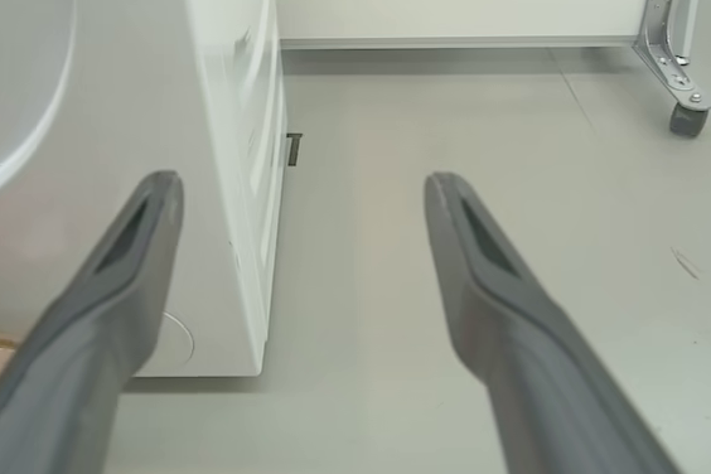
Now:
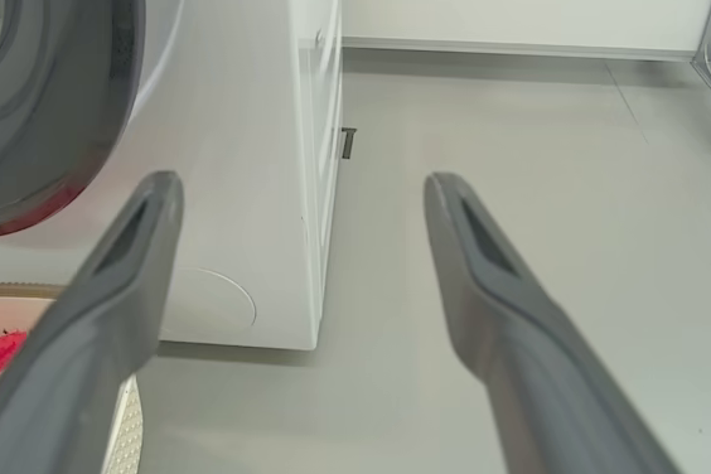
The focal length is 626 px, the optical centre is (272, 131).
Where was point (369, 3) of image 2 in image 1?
[307, 1]
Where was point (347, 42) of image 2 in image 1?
[285, 44]
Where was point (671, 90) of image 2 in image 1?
[615, 75]
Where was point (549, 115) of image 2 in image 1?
[495, 108]
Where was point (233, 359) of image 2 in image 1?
[176, 390]
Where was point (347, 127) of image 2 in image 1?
[292, 133]
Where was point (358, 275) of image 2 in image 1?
[306, 289]
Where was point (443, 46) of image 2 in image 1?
[387, 43]
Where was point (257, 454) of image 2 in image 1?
out of view
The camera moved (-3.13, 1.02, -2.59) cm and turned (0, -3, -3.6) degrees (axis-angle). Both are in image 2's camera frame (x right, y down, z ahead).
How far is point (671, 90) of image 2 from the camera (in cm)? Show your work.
Same point in image 1: (615, 75)
Lens distortion: small
With the camera's turn undone = (615, 75) rotated by (0, 3, 3.6) degrees = (662, 97)
Parallax in x = 662 - 671 = -9 px, too small to triangulate
Depth by eye ≈ 88.2 cm
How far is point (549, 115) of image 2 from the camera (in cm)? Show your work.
Same point in image 1: (495, 108)
Lens distortion: small
With the camera's turn undone = (495, 108) rotated by (0, 3, 3.6) degrees = (534, 123)
Parallax in x = 534 - 549 = -15 px
Pixels from centre = 534 - 272 = 262 px
Depth = (focal length * move right - pixels from centre * move ahead) / parallax = (626 * (-3.13) - 262 * (-2.59)) / (-15) = (-1959.38 - (-678.58)) / (-15) = -1280.8 / (-15) = 85.4 cm
